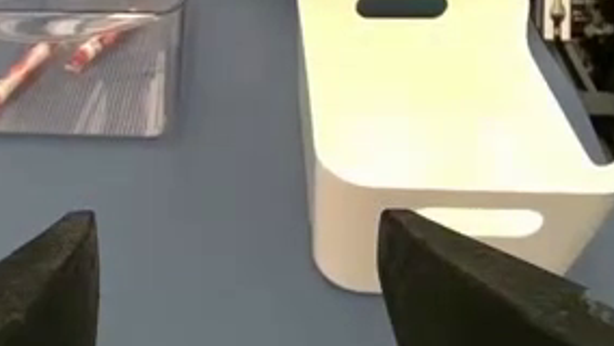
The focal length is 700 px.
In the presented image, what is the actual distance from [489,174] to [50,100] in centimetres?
26.5

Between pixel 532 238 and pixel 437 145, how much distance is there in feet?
0.41

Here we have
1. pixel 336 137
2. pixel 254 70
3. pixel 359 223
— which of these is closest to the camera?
pixel 359 223

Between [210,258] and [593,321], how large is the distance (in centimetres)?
31.1

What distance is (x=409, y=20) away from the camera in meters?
0.47

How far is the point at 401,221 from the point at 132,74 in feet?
1.06

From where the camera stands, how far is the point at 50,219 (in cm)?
38.2

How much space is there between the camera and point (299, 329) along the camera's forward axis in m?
0.35

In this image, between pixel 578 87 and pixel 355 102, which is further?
pixel 578 87

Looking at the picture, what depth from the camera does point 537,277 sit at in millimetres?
87

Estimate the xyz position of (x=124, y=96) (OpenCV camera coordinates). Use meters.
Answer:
(-0.110, -0.046, 0.411)

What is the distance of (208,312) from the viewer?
13.76 inches

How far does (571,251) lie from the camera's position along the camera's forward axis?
0.35 meters

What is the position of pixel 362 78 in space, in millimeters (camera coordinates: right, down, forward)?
(35, -64, 484)

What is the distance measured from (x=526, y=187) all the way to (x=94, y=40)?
0.23 meters

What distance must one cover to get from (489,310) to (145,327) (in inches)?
11.12

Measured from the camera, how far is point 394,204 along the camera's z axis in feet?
1.04

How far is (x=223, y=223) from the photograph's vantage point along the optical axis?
1.293 ft

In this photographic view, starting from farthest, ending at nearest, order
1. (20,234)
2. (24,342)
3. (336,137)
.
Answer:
(336,137), (20,234), (24,342)

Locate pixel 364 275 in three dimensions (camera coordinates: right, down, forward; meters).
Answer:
(0.026, 0.050, 0.358)

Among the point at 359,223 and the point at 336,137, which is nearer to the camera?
the point at 359,223

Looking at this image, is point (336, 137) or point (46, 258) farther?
point (336, 137)

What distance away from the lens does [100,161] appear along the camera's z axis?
1.384ft
